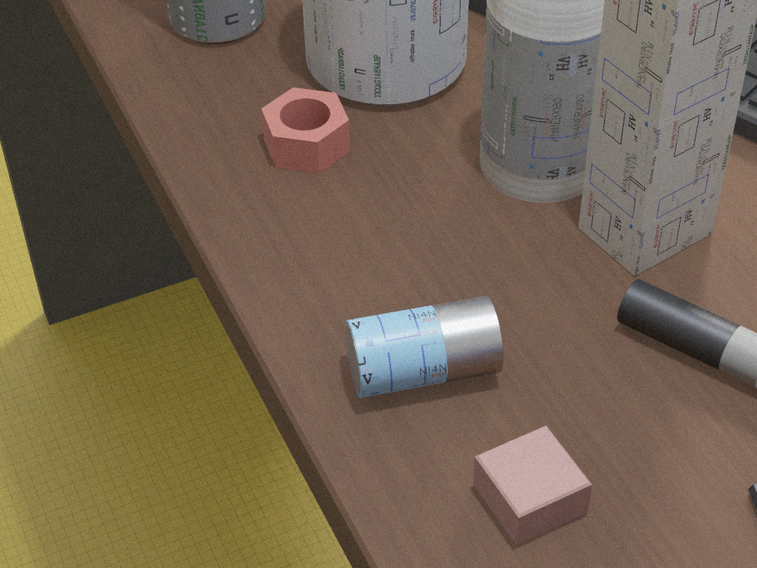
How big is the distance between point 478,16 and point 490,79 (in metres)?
0.15

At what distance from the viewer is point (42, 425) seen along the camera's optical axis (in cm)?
144.5

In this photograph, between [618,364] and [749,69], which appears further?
[749,69]

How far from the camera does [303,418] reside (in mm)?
621

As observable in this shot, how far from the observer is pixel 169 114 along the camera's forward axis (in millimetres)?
761

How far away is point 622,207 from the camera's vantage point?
2.163ft

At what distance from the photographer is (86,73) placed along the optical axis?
1.35m

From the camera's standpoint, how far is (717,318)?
63.0 cm

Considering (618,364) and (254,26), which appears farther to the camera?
(254,26)

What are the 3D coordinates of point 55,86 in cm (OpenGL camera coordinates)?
(-29.3, 17.9, -134.5)

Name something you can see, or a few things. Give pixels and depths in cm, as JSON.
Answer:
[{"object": "battery", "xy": [691, 330], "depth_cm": 62.8}]

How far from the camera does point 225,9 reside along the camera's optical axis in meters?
0.78

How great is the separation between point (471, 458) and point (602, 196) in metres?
0.14

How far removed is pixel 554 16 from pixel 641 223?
98 mm

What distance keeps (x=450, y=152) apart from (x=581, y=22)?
12.2 centimetres

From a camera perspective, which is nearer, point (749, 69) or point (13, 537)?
point (749, 69)

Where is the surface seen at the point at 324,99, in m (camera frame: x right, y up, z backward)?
(-0.027, 0.091, -0.736)

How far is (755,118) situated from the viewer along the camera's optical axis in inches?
28.79
